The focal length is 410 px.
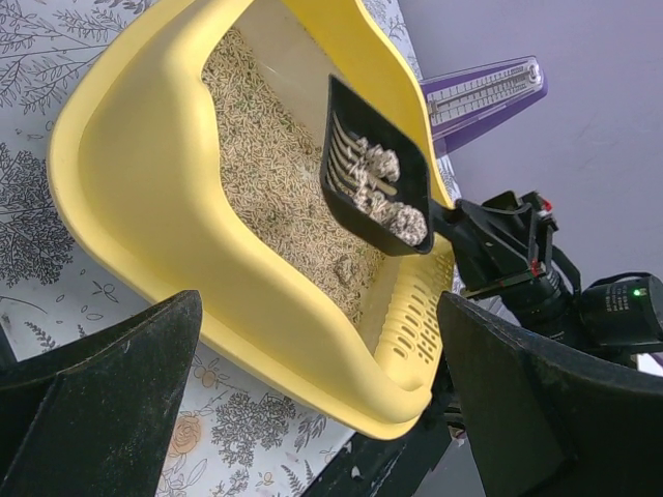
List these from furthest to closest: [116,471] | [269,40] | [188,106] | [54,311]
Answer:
1. [269,40]
2. [54,311]
3. [188,106]
4. [116,471]

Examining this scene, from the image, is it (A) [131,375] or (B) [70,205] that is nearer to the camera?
(A) [131,375]

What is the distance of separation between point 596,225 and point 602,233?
1.6cm

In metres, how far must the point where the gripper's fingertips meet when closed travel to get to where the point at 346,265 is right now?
0.288

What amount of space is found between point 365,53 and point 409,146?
89 millimetres

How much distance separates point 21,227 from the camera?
0.806 feet

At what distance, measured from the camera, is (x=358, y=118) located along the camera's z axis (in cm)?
28.3

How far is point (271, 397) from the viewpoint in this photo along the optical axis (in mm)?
356

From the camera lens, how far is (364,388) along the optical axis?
0.269 meters

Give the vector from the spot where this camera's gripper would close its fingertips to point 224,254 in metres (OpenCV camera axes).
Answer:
(-0.044, -0.017, 0.039)

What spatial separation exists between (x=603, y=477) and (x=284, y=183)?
35.8 centimetres

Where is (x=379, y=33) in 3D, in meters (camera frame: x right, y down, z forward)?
(0.044, -0.169, 0.312)

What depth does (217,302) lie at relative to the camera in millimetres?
216

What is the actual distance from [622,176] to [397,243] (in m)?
0.544

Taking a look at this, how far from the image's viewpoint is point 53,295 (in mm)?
252

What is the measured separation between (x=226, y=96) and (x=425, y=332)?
278mm

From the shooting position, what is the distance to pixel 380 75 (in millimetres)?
345

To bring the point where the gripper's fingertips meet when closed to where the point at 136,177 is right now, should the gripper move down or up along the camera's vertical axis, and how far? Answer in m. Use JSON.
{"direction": "up", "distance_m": 0.051}

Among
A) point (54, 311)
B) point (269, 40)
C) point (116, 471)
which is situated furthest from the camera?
point (269, 40)

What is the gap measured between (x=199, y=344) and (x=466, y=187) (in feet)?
1.984

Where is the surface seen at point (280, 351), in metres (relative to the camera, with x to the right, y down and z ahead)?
(-0.027, 0.061, 0.252)

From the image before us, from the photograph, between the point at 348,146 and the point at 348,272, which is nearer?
the point at 348,146

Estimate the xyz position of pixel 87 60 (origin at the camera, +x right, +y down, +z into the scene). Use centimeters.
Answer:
(-17.2, -14.0, 29.2)

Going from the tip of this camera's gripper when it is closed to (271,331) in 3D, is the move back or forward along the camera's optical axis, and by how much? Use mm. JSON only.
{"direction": "forward", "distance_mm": 83}

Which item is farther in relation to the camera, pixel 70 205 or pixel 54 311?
pixel 54 311

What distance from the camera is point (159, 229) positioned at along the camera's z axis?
187 millimetres

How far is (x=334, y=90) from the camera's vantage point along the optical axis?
0.260 meters
